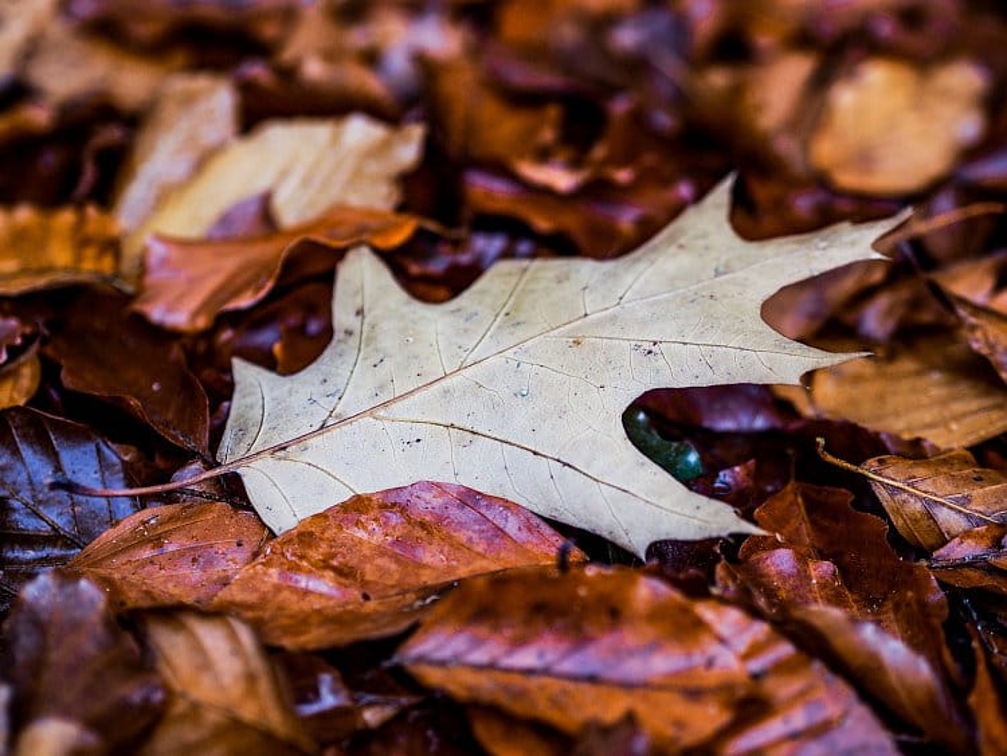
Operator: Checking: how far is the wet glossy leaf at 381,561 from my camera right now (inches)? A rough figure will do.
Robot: approx. 7 in
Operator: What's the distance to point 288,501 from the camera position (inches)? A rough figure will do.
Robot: approx. 7 in
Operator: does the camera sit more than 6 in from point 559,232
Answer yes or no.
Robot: yes
